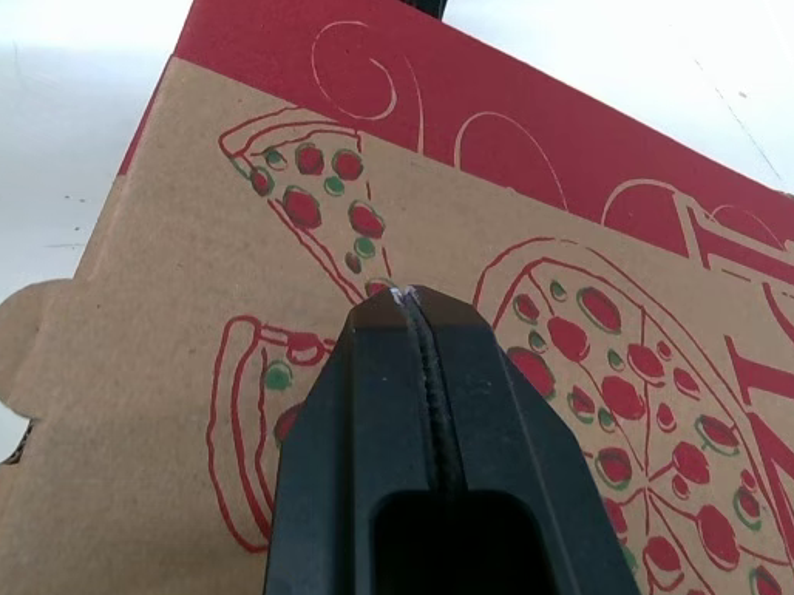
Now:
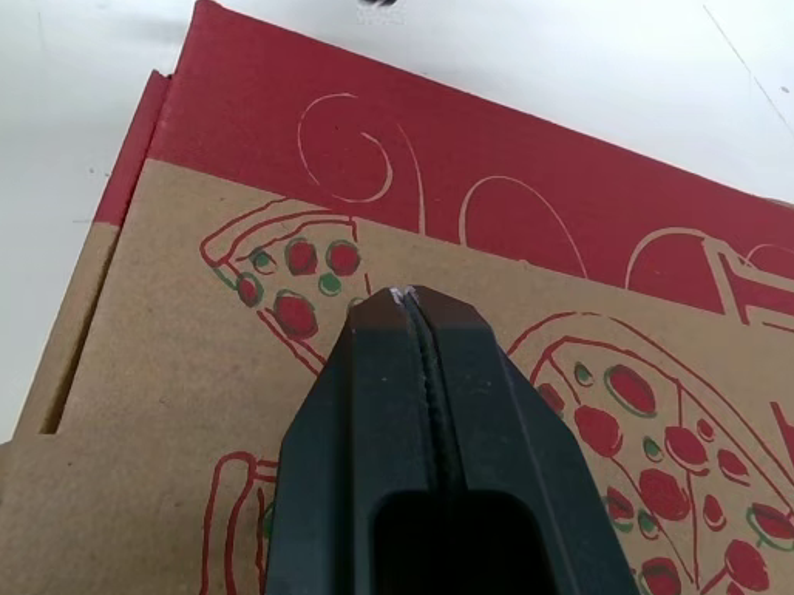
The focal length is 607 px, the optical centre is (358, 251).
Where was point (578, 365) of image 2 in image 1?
[554, 282]
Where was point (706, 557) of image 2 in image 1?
[656, 452]
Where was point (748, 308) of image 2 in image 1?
[710, 255]
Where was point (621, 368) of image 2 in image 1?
[593, 290]
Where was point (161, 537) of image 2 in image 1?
[177, 375]
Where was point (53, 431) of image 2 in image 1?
[85, 277]
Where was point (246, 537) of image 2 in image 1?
[252, 384]
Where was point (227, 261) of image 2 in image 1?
[243, 155]
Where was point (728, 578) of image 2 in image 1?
[674, 471]
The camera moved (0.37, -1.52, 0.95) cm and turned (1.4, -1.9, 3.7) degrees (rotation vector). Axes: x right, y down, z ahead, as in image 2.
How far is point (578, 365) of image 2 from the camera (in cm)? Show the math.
In image 1: (554, 282)
Lens distortion: small
Without the rotation = (554, 282) rotated by (-1.4, 1.9, -3.7) degrees = (579, 284)
Parallax in y = 284 - 365 = -81 px
Pixels from centre = 284 - 251 = 33 px
Depth = (focal length * move down - pixels from centre * move ahead) / parallax = (607 * (-1.52) - 33 * 0.95) / (-81) = (-922.64 - 31.35) / (-81) = -953.99 / (-81) = 11.8 cm
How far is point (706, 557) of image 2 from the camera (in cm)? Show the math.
In image 1: (656, 452)
Lens distortion: small
Without the rotation = (656, 452) rotated by (-1.4, 1.9, -3.7) degrees = (697, 451)
Parallax in y = 451 - 557 = -106 px
Pixels from centre = 451 - 251 = 200 px
Depth = (focal length * move down - pixels from centre * move ahead) / parallax = (607 * (-1.52) - 200 * 0.95) / (-106) = (-922.64 - 190) / (-106) = -1112.64 / (-106) = 10.5 cm
